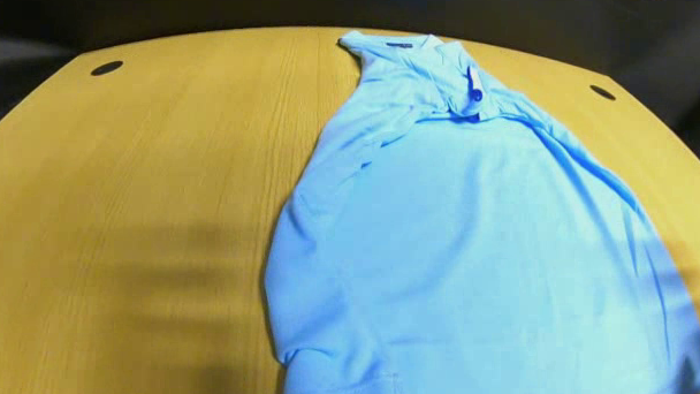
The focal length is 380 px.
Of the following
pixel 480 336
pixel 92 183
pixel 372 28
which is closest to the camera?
pixel 480 336

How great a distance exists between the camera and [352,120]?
0.314 metres

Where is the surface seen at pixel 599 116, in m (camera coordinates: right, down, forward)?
(0.364, -0.150, 0.443)

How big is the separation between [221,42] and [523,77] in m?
0.444

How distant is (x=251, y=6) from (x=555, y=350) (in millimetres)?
597

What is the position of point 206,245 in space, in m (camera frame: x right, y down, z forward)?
(-0.087, 0.032, 0.209)

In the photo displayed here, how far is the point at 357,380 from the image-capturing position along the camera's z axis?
0.153 meters

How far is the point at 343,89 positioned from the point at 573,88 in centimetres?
41.0

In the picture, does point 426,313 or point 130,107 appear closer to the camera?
point 426,313

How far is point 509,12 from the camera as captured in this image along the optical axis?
1.715 feet

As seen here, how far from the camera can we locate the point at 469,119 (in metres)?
0.348

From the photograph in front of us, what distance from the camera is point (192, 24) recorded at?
0.491 m

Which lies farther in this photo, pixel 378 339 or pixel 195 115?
pixel 195 115

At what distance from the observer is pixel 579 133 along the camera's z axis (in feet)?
1.274

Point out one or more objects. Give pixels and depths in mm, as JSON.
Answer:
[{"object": "wooden table", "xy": [83, 274], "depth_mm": 182}]

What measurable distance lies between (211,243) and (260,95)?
20.6 cm

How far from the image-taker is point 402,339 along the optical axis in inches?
6.88

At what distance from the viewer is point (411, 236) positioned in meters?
0.228
